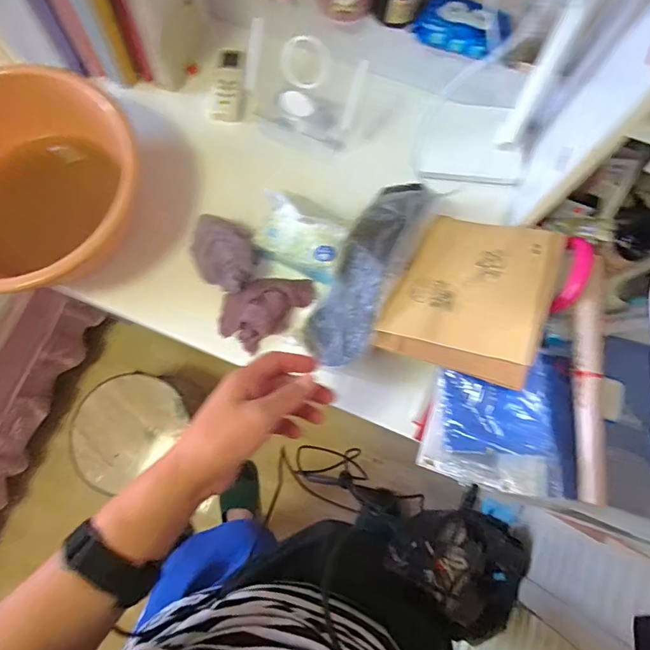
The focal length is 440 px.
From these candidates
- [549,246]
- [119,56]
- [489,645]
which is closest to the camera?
[549,246]

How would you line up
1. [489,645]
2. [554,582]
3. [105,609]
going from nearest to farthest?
[105,609] < [554,582] < [489,645]

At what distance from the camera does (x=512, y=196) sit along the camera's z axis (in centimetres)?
70.3

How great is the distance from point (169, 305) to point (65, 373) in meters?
0.73

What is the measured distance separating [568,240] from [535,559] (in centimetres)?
77.2

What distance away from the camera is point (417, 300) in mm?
585

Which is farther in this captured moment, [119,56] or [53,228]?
[53,228]

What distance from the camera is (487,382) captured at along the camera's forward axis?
1.791ft

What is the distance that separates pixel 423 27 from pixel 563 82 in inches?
7.92

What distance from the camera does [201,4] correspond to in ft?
2.32

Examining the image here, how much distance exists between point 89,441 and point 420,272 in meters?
0.92

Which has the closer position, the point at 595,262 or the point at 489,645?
the point at 595,262

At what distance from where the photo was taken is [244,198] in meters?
0.73

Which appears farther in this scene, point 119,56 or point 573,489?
point 119,56

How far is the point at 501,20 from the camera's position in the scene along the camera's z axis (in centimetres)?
60.5

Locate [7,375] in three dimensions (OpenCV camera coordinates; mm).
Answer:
(-762, 122, 1039)

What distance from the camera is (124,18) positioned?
60.9 centimetres

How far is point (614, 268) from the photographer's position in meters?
0.60

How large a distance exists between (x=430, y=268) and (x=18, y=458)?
1.22 m

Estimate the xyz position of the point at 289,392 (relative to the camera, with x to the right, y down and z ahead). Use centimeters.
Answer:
(-2.9, 5.4, 35.3)

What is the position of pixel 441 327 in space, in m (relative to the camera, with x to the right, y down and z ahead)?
(0.146, 0.003, 0.566)

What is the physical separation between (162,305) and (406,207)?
0.41m

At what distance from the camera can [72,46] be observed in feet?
2.16
